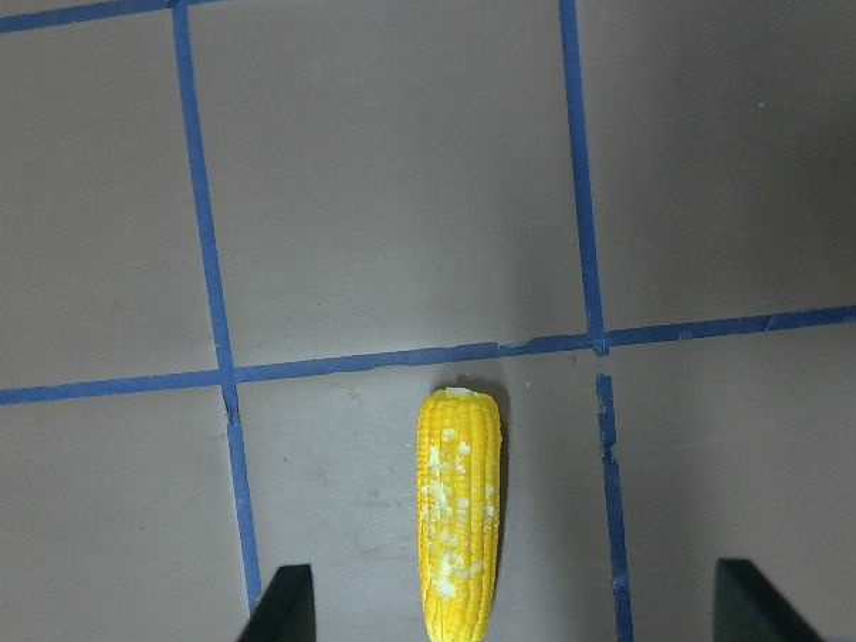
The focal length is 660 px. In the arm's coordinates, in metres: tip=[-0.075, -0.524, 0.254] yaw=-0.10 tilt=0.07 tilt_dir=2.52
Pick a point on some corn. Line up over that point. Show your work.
Corn: pixel (459, 431)
Going straight down, the gripper lands at: (504, 403)
Gap right in the picture: about -0.025 m
Gap up in the picture: about -0.008 m
Picture right, in the arm's axes = (cos(yaw), sin(yaw)) = (cos(-0.10), sin(-0.10)) = (0.995, -0.100)
Picture up, in the arm's axes = (-sin(yaw), cos(yaw)) = (0.100, 0.995)
Move = gap right * picture right + gap up * picture up = -0.025 * (0.995, -0.100) + (-0.008) * (0.100, 0.995) = (-0.026, -0.005) m
Goal = tip + move = (-0.075, -0.524) + (-0.026, -0.005) = (-0.101, -0.529) m
Length of the move = sqrt((-0.026)^2 + (-0.005)^2) = 0.026 m
Lined up before moving (within 0.02 m)? 0.026 >= 0.02, so no
